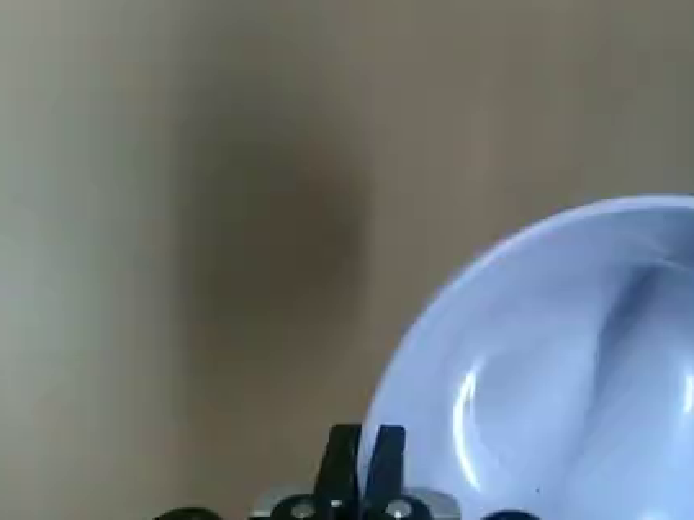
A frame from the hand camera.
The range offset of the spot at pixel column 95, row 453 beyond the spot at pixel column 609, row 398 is 0.103 m.
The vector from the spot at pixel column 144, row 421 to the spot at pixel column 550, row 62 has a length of 0.239 m.
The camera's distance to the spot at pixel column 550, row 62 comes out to 0.274 m.
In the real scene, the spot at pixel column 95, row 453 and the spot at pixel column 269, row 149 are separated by 0.153 m, point to point.
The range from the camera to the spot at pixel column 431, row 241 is 0.283 m.
